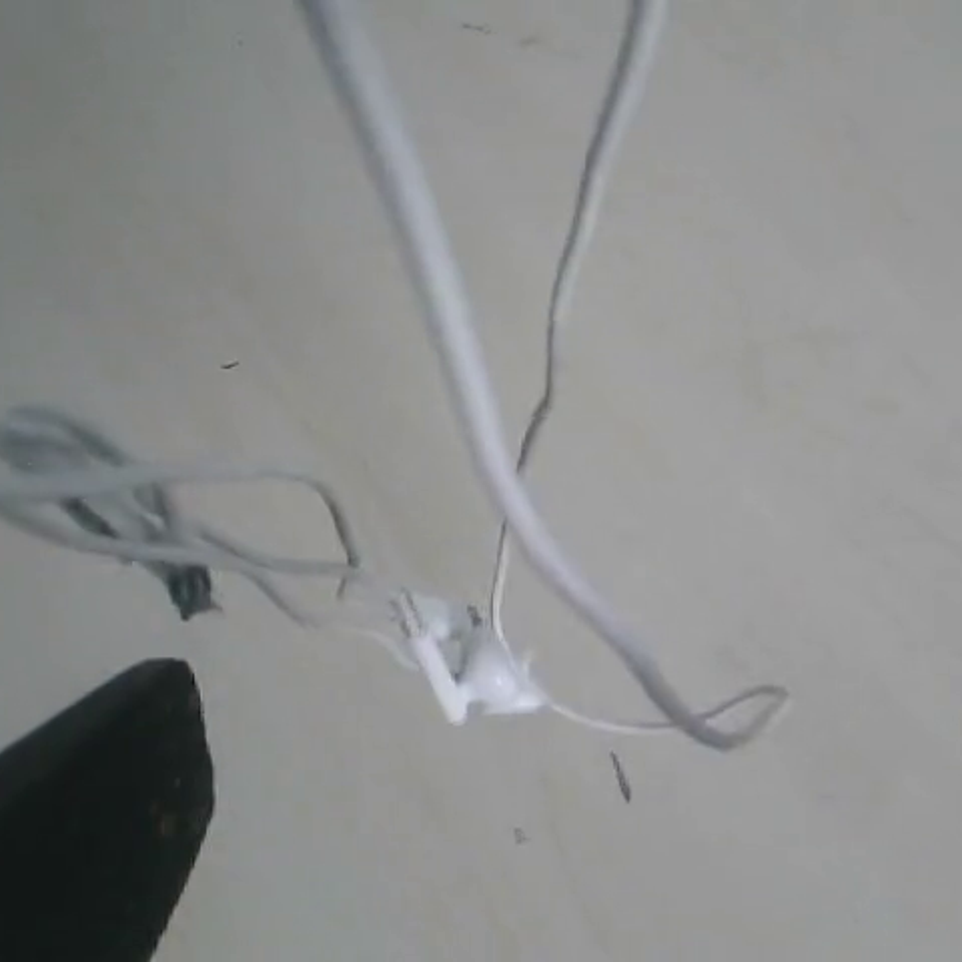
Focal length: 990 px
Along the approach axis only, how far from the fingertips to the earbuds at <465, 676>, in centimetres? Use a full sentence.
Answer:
In the pointing direction, the distance still to close between the jaws and the earbuds at <465, 676> is 15.9 centimetres.
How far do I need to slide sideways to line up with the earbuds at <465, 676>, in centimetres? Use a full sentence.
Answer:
To line the gripper up with the earbuds at <465, 676>, it needs to move 3.4 centimetres to the left.
